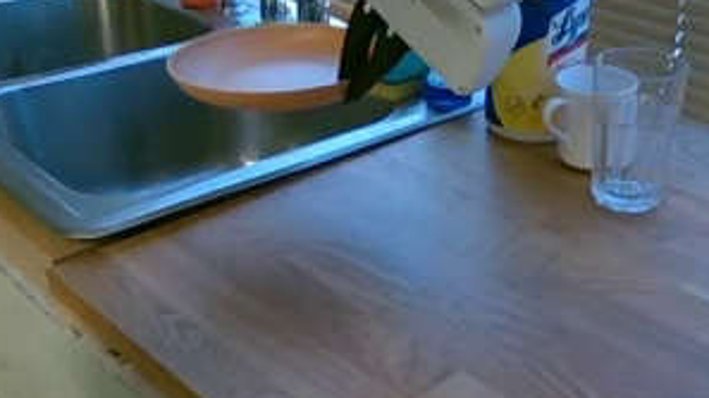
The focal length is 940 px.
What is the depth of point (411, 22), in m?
0.71
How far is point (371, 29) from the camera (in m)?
0.75
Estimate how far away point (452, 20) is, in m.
0.69
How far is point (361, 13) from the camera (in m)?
0.75
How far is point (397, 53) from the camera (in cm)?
76.0
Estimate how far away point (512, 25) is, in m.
0.68
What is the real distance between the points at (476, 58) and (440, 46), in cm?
3.7
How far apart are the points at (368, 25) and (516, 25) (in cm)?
13.1
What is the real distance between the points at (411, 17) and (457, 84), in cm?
6.2
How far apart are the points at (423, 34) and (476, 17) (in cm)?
5.9
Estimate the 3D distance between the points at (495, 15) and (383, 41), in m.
0.12
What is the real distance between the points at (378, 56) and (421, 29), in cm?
5.9
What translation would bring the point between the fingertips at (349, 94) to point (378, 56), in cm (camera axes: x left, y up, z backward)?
-2.9, 2.1, 5.1
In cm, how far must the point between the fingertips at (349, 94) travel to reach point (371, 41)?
6.5
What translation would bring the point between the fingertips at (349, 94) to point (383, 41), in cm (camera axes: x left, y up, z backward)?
-3.4, 3.0, 6.0
